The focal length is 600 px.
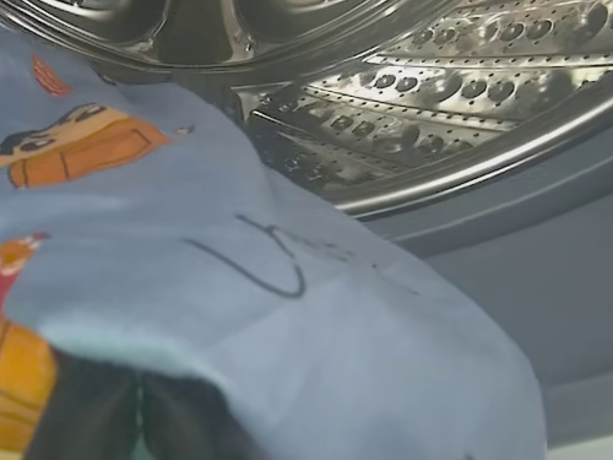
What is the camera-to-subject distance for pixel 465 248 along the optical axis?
0.576 ft

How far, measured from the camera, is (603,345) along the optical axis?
0.144 metres

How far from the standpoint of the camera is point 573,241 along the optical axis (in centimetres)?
16.3

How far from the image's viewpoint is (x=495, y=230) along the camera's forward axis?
0.576ft

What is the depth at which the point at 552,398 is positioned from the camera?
137mm
